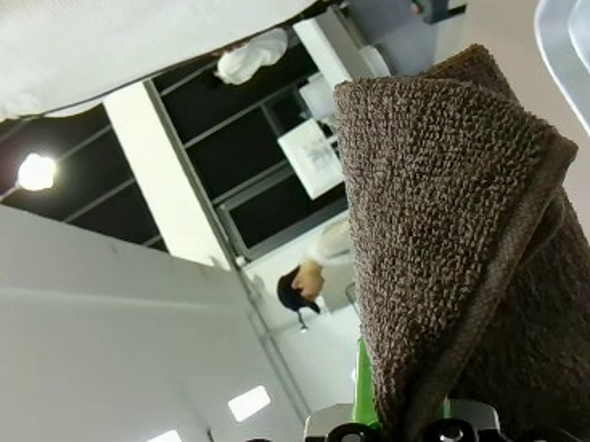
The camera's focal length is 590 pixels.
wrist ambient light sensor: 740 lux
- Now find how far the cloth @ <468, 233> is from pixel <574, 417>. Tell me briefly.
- I get 0.06 meters.
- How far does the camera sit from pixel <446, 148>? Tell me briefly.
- 0.12 meters.
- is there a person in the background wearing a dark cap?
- yes, there is
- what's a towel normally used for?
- drying or wiping things
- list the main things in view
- A folded brown towel, bits of a green and black gripper, a person in a dark cap, white walls, a dark ceiling area and some bright lights.
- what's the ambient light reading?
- 740 lux
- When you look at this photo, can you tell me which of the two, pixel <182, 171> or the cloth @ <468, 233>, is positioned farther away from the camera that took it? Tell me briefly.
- Pixel <182, 171>, it's more distant.
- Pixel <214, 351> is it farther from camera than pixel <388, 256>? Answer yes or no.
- Yes
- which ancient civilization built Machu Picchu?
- the Inca
